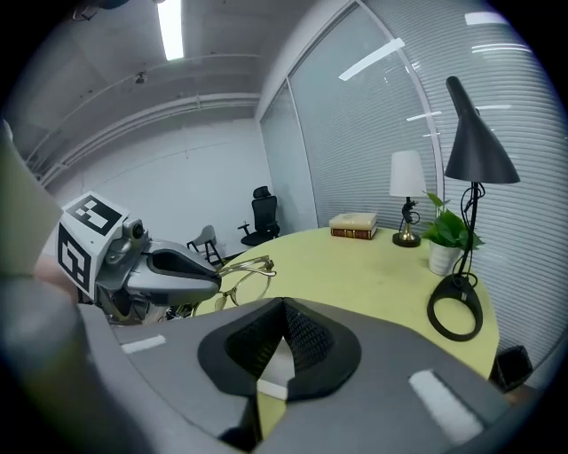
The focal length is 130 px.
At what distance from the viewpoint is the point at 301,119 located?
118.0 centimetres

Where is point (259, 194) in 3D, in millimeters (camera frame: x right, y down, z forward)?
(-418, -574, 2242)

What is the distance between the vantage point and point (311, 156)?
124.8cm

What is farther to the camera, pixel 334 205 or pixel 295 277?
pixel 334 205

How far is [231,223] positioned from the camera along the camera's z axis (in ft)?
7.729

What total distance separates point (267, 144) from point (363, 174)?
187.7 cm

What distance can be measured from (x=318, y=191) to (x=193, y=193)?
204.9 centimetres

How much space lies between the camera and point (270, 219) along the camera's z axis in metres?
2.213

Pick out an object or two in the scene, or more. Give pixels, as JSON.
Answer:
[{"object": "glasses", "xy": [234, 293]}]

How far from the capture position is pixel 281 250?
26.76 inches

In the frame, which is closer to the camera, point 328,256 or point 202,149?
point 328,256

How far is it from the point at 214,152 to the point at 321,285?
265.3cm

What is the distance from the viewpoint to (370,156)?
0.734 metres

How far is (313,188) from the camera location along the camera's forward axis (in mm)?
1383

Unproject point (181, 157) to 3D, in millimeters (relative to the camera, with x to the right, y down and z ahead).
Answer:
(-1795, -1240, 1849)

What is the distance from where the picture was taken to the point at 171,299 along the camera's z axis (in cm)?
10.4

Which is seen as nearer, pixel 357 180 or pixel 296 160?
pixel 357 180

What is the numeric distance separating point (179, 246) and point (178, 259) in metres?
0.023
